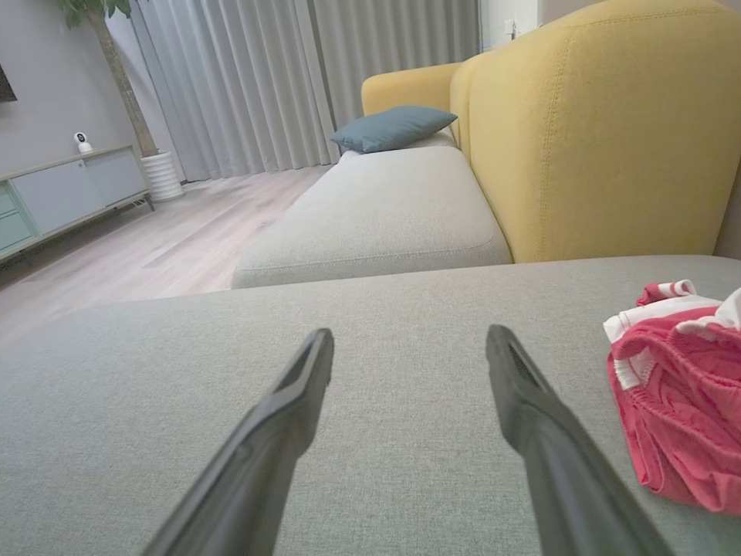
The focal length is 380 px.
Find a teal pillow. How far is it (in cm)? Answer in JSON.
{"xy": [398, 126], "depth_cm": 169.0}
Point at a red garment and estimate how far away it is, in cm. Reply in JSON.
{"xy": [721, 356], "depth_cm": 23.7}
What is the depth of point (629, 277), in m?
0.450
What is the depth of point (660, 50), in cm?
47.6
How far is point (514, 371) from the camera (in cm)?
9.1
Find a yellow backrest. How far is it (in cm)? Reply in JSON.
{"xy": [604, 110], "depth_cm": 51.2}
